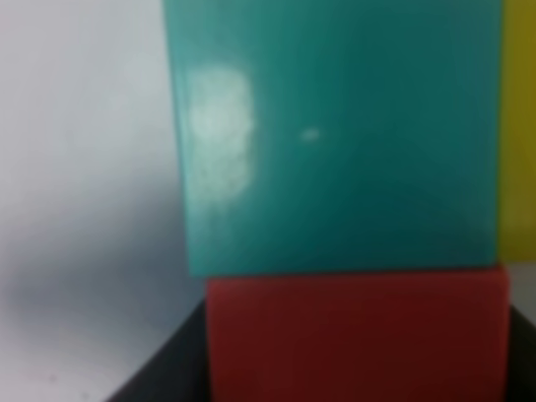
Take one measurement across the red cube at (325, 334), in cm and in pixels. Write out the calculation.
Actual size ≈ 4.6 cm
Edges: (207, 334), (508, 334)
Size in pixels = 508 − 207 = 301 px
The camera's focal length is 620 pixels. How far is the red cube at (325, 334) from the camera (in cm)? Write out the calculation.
Distance from the camera = focal length × actual size ÷ size in pixels = 620 × 4.6 ÷ 301 = 9.5 cm
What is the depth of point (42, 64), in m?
0.11
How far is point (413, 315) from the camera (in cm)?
9.3
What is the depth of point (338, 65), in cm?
8.5
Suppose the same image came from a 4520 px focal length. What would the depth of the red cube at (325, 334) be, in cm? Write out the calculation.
Distance from the camera = focal length × actual size ÷ size in pixels = 4520 × 4.6 ÷ 301 = 69.1 cm
